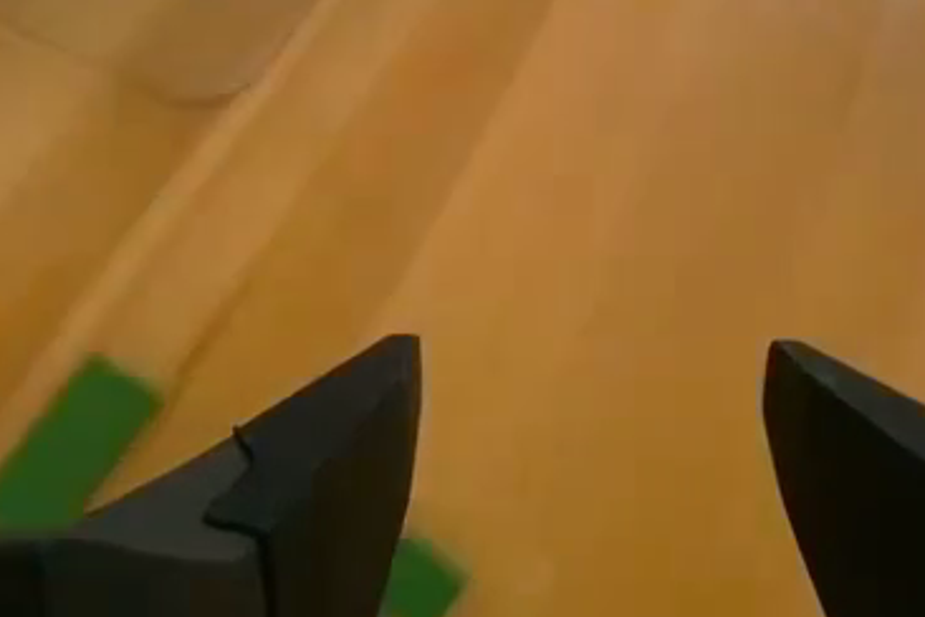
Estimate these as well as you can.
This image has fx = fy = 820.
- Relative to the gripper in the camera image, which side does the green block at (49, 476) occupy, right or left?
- left
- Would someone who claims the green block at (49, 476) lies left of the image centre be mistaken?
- no
